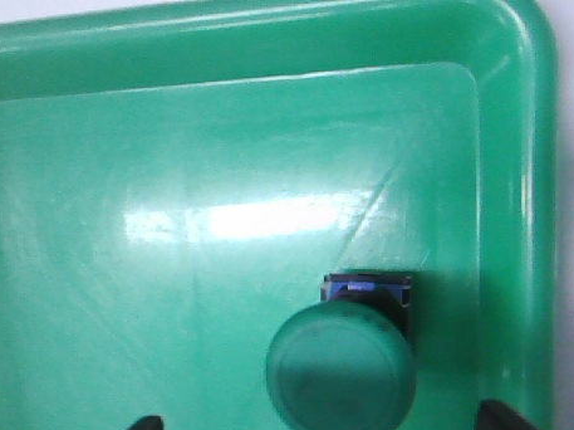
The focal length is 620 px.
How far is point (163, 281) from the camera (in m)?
0.245
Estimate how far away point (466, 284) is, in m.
0.221
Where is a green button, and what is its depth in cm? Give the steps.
Pixel: (341, 367)
Endpoints: (266, 374), (415, 374)
Size in the image = 415 - 266 = 149 px
Actual size ≈ 3.8 cm
Depth = focal length · actual size / size in the image = 620 · 3.8 / 149 = 15.8 cm
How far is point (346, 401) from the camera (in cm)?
15.5
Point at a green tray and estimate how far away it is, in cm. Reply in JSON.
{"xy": [162, 172], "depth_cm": 24.0}
